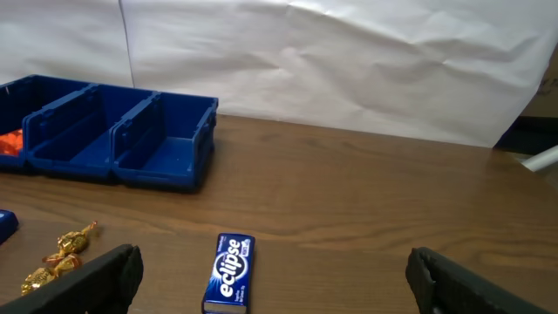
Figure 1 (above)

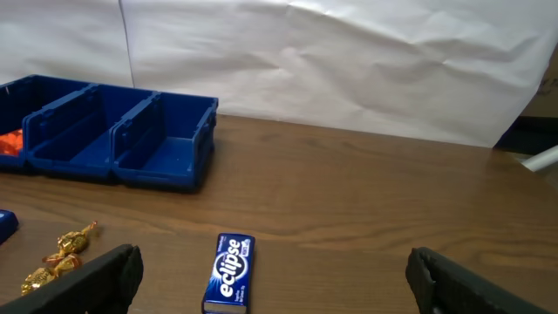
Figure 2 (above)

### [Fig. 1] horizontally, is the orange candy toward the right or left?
left

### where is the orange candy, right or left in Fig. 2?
left

